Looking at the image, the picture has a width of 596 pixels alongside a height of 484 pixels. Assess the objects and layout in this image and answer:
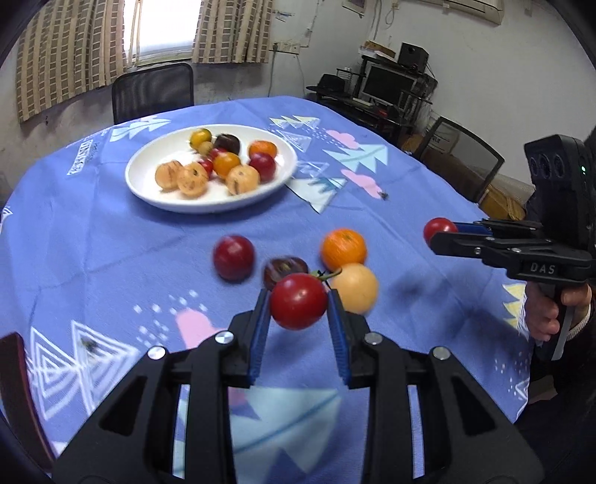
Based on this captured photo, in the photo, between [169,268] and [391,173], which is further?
[391,173]

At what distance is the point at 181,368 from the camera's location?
0.207 ft

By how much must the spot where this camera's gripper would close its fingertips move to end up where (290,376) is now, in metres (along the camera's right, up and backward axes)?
(-0.005, -0.071, -0.018)

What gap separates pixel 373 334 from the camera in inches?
3.10

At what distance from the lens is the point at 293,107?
599 mm

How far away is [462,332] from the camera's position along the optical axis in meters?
0.190

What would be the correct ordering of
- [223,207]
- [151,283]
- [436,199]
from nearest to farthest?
[151,283]
[223,207]
[436,199]

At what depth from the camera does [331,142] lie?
0.474 m

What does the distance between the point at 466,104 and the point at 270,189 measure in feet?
5.624

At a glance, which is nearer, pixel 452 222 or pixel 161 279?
pixel 452 222

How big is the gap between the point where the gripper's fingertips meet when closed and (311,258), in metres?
0.108

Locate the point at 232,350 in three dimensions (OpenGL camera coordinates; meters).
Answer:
(-0.024, -0.042, -0.074)

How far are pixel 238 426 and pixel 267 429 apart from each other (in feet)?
0.065

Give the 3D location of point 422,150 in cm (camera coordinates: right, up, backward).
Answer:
(67.0, 46.2, -103.9)

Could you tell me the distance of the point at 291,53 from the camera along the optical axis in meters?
1.229

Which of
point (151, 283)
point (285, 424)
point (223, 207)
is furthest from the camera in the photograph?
point (223, 207)

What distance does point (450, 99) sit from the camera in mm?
1155

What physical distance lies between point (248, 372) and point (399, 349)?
53 mm

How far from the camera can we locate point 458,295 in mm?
228

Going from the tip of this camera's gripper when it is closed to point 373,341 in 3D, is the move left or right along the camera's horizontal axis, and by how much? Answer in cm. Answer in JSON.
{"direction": "right", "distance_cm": 2.8}

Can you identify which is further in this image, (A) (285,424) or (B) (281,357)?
(B) (281,357)

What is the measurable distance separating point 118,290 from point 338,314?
20.1 centimetres

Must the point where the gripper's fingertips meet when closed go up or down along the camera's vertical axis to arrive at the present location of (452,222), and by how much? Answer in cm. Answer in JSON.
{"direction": "up", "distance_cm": 4.6}

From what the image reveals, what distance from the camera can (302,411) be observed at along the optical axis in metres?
0.127

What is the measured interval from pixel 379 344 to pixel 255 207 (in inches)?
9.21

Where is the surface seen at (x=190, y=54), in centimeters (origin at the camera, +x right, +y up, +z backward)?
(-60.7, 102.7, -87.4)

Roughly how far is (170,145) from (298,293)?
0.366 meters
